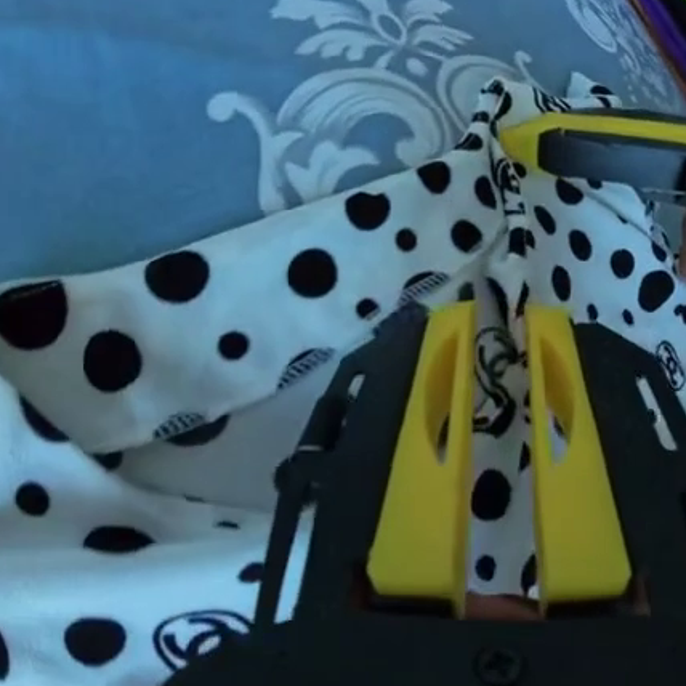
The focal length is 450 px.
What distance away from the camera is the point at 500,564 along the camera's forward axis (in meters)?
0.256

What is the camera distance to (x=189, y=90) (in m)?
0.257

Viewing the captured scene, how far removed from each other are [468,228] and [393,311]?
3.60 inches

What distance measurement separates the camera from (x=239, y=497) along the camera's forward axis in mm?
223

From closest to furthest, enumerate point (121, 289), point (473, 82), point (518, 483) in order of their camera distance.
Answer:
point (121, 289), point (518, 483), point (473, 82)

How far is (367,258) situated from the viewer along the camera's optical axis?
27.3 cm

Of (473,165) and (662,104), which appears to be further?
(662,104)

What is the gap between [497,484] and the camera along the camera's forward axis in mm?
267

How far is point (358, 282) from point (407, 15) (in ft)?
0.898

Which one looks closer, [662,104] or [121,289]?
[121,289]

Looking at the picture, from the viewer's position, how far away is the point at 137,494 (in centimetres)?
20.1

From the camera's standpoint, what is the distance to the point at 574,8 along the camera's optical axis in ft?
1.638

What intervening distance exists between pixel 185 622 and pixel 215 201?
8.49 inches

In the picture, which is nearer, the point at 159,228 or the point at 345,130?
the point at 159,228

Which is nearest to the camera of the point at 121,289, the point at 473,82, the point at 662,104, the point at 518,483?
the point at 121,289

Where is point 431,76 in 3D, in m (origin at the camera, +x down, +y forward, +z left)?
(-0.228, 0.341, -0.063)

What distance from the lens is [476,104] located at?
1.165 ft

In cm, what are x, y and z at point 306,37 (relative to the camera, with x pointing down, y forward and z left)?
(-22.3, 29.7, 4.2)

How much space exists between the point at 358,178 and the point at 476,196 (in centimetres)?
9.0

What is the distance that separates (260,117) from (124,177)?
93 mm

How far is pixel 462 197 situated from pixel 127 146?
22.2 centimetres

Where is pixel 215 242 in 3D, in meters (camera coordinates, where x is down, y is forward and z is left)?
(-0.052, 0.240, 0.070)

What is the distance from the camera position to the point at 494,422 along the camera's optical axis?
0.277m
